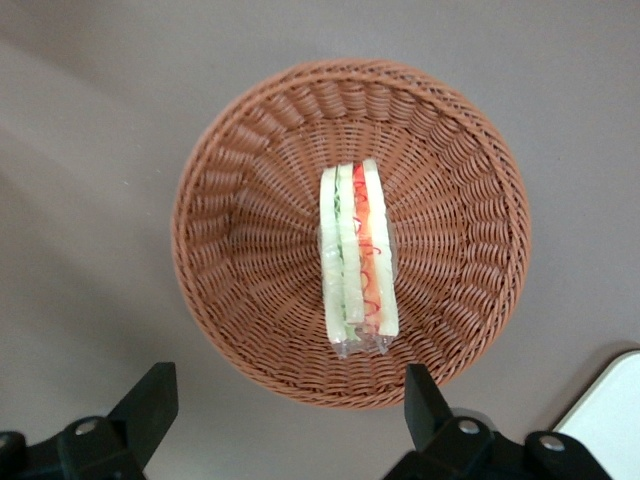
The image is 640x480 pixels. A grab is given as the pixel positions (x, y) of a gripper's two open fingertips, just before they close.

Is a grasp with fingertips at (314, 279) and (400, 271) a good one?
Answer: Yes

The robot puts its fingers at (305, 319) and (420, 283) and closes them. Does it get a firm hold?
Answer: Yes

